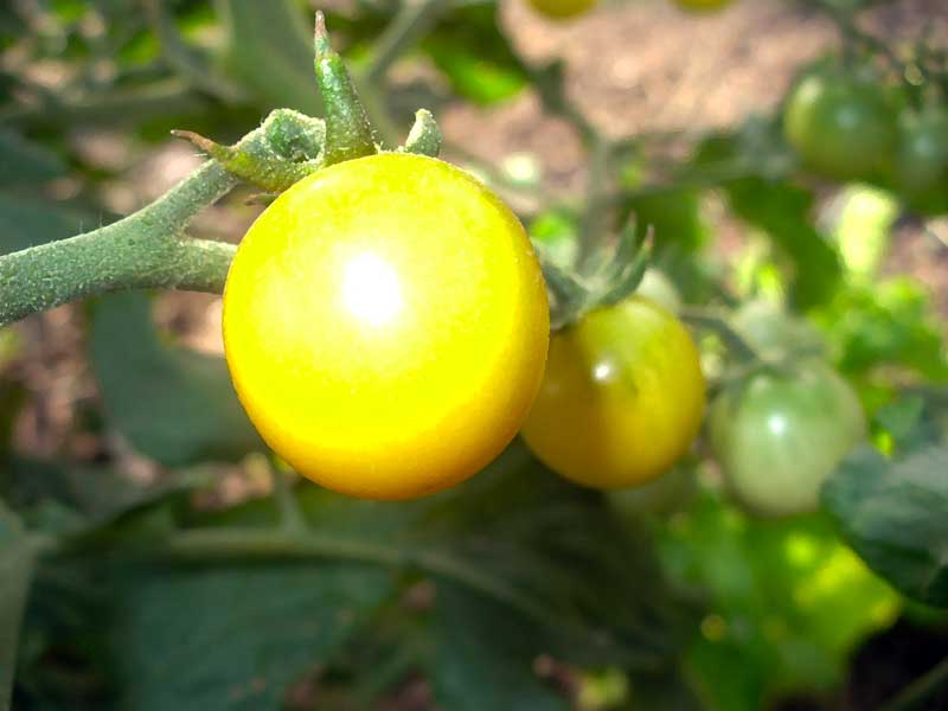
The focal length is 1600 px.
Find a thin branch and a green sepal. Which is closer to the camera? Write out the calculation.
Thin branch: pixel (721, 332), depth ≈ 18.0 cm
Green sepal: pixel (270, 151), depth ≈ 12.0 cm
Comparison: 12.0 < 18.0
Closer: green sepal
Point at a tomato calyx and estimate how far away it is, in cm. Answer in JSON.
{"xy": [314, 135], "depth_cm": 12.3}
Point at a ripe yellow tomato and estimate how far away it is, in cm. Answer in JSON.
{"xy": [385, 326], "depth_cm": 11.1}
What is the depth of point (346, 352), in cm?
11.2
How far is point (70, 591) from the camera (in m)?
0.219
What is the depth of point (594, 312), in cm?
15.2
